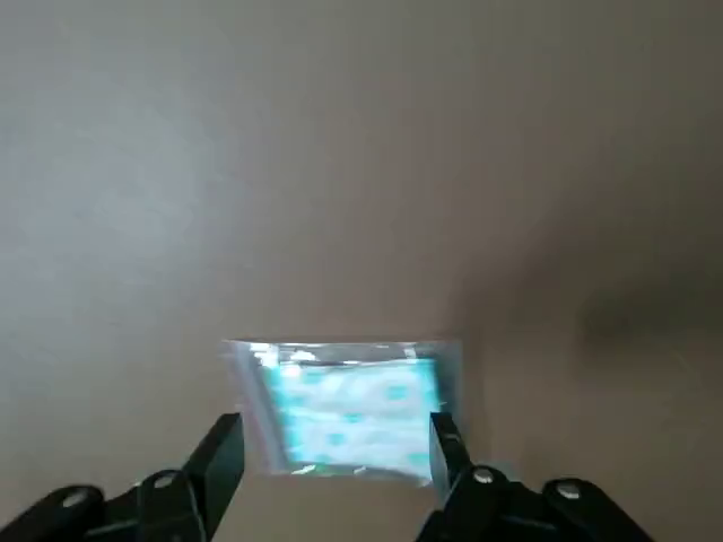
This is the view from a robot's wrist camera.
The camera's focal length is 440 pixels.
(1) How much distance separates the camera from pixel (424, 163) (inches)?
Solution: 6.9
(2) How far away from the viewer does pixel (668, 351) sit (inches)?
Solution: 6.9
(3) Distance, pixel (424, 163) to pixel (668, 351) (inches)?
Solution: 4.9
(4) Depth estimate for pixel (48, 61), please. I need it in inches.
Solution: 8.0
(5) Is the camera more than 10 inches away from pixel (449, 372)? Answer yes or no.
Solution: no
